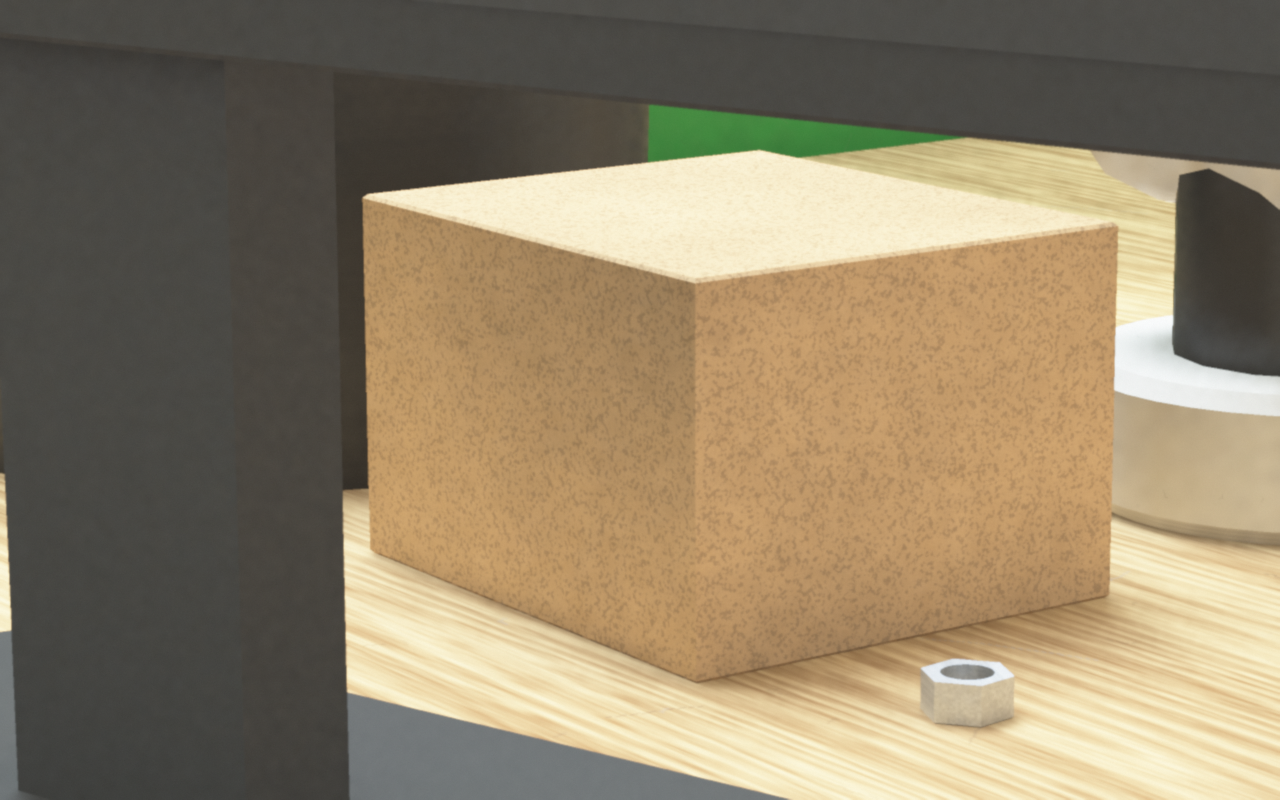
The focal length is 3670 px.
Q: Compute the depth of the nut at 967,693 in camera coordinates. (in centimeters)
A: 70.0 centimetres
Q: nearer the camera? the box at 741,404 or the point at 101,757
A: the point at 101,757
Q: Depth estimate for the point at 2,31, please. (in centimeters)
A: 59.1 centimetres
Q: How far does the camera sit from the point at 633,755 in centimeters?
A: 68.6 centimetres
Q: Q: distance between the nut at 967,693 and the point at 101,757 in centimeters?
A: 17.3 centimetres
Q: Does the point at 1101,186 appear deeper in the image than the point at 1041,768?
A: yep
Q: what is distance of the point at 1273,458 to the camera
(in centimeters)
A: 82.5 centimetres
